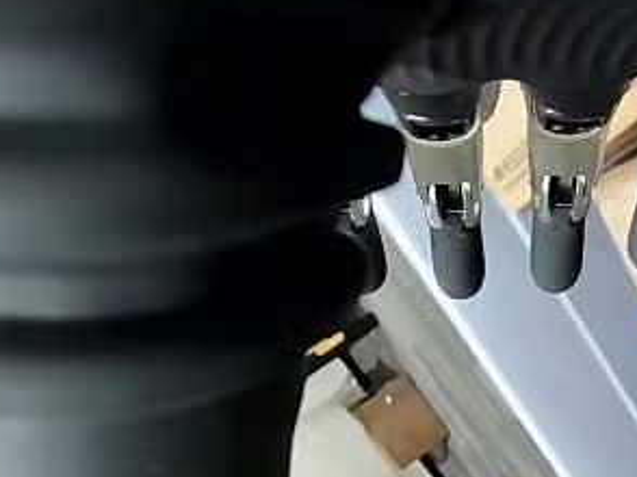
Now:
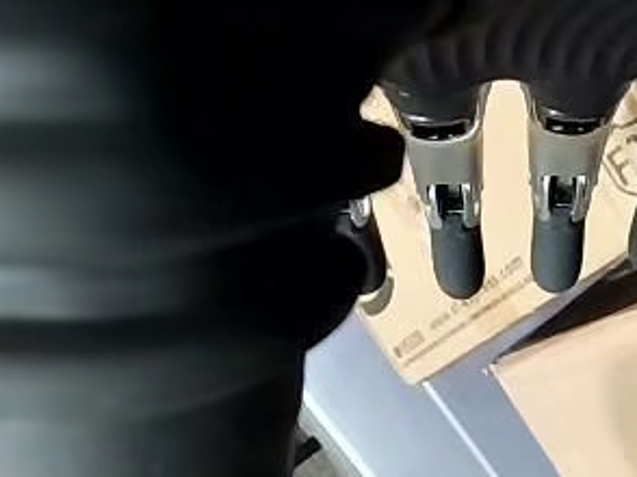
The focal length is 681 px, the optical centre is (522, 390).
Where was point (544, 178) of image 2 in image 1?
on the gripper
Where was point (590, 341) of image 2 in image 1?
out of view
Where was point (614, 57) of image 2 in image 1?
on the gripper
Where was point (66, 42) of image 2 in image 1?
on the gripper
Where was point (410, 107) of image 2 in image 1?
on the gripper
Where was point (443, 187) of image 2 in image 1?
on the gripper
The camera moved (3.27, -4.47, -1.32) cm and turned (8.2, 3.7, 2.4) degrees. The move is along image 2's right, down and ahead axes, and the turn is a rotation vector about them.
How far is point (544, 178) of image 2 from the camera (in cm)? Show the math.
In image 1: it moves with the camera, so can't triangulate
Depth ≈ 15.0 cm
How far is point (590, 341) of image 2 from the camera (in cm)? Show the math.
In image 1: out of view, so can't triangulate
Depth ≈ 36.3 cm
